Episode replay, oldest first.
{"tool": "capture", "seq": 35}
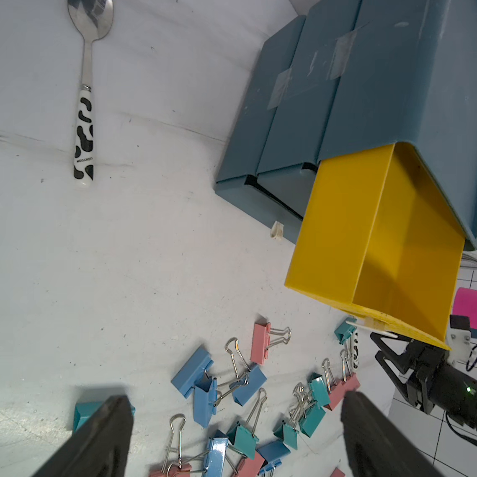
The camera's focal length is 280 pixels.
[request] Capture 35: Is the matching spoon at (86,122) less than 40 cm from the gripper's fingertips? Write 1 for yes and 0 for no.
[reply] 1
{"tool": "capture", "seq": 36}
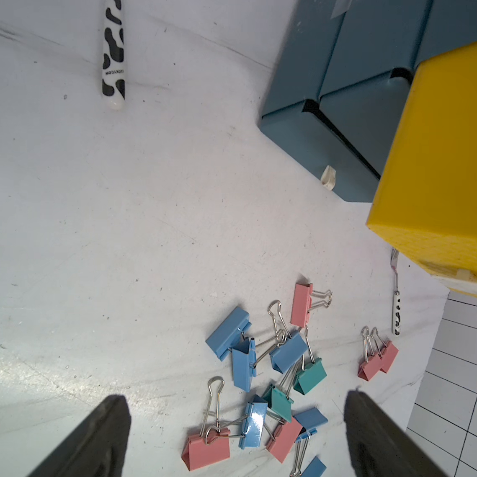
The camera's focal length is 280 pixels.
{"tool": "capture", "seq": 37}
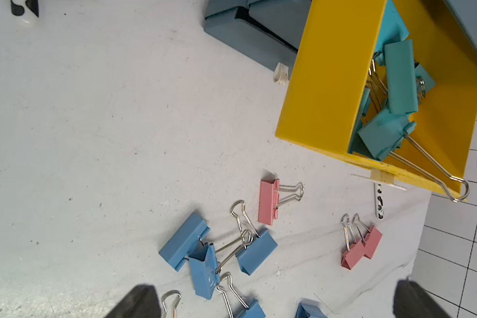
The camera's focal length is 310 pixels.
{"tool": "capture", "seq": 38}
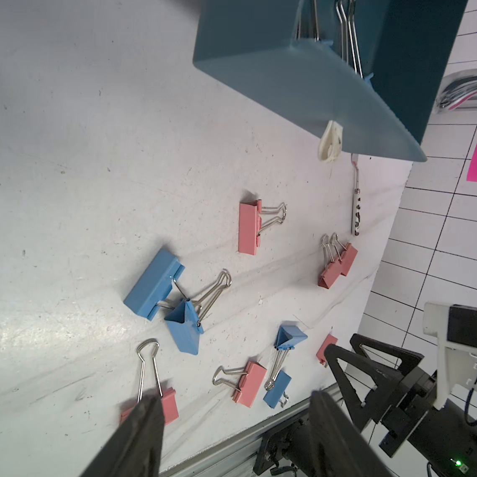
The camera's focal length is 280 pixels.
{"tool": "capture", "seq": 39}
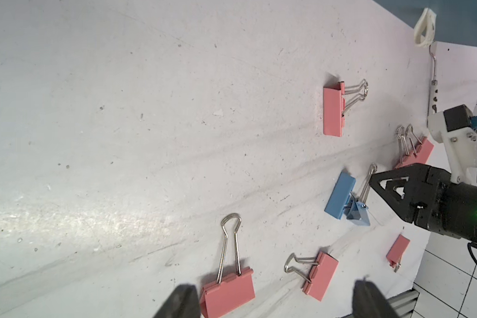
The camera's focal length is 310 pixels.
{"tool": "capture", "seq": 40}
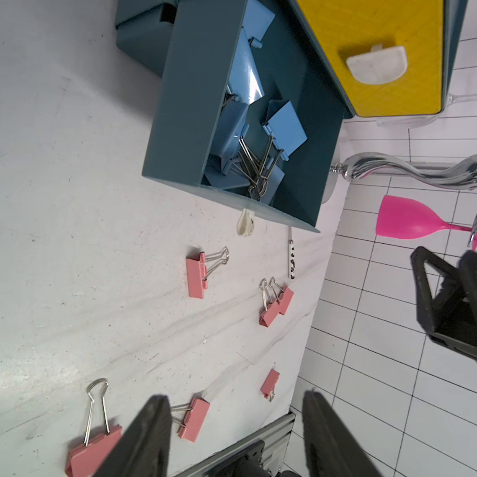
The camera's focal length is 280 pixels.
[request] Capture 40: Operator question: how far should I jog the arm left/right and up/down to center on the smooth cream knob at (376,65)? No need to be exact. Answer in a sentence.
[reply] Move 10 cm to the right and 10 cm up.
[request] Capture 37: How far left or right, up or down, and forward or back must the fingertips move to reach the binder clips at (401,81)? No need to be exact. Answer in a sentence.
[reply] Move 9 cm to the right, 1 cm up and 14 cm forward.
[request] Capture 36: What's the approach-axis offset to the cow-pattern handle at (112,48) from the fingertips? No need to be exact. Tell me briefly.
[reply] 18 cm more.
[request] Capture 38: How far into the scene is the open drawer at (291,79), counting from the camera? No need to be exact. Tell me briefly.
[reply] About 12 cm.
